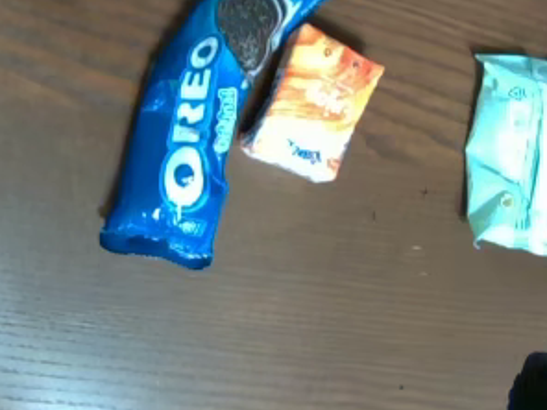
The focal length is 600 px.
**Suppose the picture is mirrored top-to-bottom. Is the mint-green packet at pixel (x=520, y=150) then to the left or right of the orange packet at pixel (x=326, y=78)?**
Right

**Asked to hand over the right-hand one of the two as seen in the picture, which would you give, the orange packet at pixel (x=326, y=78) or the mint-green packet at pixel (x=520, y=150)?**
The mint-green packet

